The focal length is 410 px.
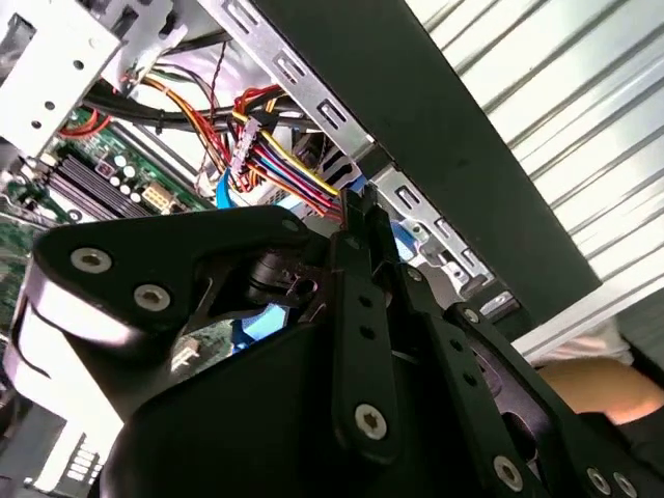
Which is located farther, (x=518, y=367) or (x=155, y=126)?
(x=155, y=126)

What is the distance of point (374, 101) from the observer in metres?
0.145

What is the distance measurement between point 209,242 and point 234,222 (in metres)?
0.013

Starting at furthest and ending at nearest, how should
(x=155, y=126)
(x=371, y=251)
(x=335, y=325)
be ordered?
(x=155, y=126), (x=371, y=251), (x=335, y=325)

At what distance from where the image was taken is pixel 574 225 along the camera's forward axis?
0.389m

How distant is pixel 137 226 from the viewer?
83 mm

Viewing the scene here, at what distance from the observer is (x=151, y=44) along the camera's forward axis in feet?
0.755

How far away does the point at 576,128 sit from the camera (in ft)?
1.111

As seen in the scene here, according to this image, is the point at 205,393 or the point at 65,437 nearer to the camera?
the point at 205,393

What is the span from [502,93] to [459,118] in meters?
0.205

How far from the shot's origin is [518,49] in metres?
0.302

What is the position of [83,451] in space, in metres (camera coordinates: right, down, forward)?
(-0.233, 0.193, 0.382)

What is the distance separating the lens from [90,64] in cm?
14.2

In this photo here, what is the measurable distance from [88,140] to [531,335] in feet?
1.551

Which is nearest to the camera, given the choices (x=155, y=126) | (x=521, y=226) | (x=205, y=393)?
(x=205, y=393)

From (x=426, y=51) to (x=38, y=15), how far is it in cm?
12.8

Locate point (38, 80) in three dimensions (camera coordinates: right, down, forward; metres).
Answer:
(-0.103, -0.059, 0.144)

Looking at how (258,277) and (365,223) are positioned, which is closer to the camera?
(258,277)

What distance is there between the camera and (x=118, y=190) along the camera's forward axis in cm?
31.5

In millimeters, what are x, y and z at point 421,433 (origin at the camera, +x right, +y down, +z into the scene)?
(17, 35, 76)

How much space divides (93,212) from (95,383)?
0.300 metres

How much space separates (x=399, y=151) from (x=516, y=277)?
0.087 meters

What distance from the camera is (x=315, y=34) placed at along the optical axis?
5.20 inches
